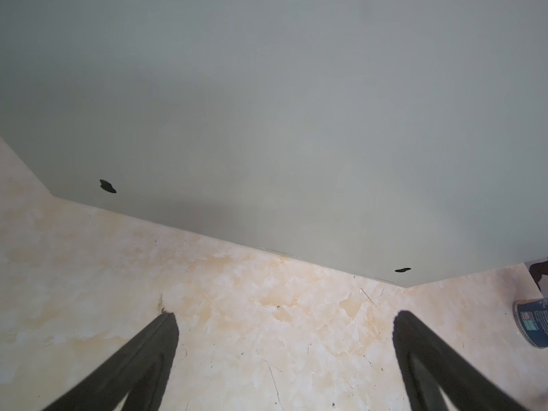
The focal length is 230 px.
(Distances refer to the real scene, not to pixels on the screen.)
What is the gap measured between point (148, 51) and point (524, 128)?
20.3cm

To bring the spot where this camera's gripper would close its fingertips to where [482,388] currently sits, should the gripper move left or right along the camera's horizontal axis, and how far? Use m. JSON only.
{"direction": "right", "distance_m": 0.049}

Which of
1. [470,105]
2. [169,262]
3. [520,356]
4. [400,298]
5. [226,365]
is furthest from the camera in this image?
[520,356]

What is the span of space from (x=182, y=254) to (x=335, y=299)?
0.227 metres

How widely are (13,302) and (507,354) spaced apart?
2.373 ft

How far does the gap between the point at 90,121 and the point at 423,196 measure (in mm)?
253

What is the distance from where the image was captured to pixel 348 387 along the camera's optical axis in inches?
11.98

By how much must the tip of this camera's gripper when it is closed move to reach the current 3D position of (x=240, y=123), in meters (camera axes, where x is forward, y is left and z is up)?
(0.048, 0.024, 0.096)

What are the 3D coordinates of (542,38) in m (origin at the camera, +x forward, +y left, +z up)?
(0.085, -0.109, 0.063)

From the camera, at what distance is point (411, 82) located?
4.21 inches

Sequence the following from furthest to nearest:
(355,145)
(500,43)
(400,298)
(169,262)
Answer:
1. (400,298)
2. (169,262)
3. (355,145)
4. (500,43)

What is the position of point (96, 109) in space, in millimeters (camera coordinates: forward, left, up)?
(154, 116, 59)

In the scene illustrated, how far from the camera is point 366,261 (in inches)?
12.50

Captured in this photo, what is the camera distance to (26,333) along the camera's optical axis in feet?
0.758

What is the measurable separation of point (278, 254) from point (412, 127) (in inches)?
9.90

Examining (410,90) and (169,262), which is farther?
(169,262)

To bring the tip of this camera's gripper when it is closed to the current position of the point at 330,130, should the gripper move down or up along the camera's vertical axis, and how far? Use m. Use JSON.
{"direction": "up", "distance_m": 0.090}

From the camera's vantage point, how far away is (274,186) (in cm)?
19.6

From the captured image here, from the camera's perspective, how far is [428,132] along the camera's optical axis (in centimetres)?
12.9

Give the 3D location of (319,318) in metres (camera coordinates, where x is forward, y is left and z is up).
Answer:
(0.328, -0.065, -0.148)

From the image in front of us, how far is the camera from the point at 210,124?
5.84 inches

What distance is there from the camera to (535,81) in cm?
9.8

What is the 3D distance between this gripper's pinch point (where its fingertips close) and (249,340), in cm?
22.3

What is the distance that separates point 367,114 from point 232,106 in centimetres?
7.8

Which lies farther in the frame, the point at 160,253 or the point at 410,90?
the point at 160,253

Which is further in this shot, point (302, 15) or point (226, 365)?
point (226, 365)

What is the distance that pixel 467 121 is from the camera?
0.393 feet
